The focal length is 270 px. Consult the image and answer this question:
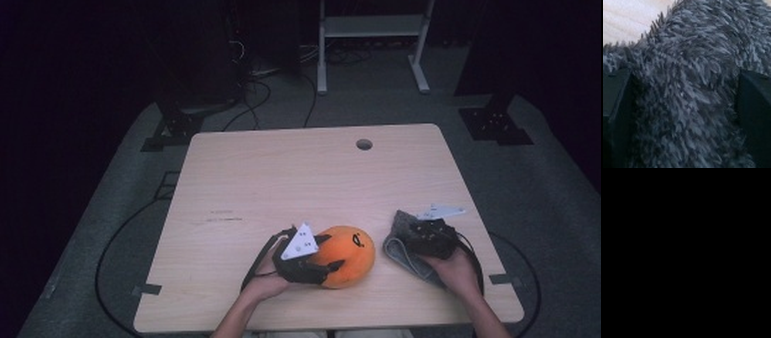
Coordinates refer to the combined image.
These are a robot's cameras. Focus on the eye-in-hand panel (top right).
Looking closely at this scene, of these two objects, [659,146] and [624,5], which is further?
[624,5]

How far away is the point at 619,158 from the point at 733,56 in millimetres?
51

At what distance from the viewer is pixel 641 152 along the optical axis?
82 millimetres

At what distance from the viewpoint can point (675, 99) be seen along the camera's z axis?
0.087 metres

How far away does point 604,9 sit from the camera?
0.135 meters

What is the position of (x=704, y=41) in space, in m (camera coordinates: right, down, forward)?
(0.006, -0.015, 0.095)

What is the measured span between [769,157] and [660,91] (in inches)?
1.48

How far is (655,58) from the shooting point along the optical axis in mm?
93

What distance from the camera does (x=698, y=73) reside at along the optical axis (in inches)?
3.55

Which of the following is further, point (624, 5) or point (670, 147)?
point (624, 5)

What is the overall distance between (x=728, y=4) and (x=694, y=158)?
5.7 centimetres

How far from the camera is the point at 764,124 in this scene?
7.6cm

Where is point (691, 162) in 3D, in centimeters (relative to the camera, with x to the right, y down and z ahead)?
(0.1, 2.3, 8.0)

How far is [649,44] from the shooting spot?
9.6 centimetres

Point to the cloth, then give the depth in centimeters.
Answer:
(706, 71), 9.1 centimeters

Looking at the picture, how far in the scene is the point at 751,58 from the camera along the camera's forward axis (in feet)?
0.319
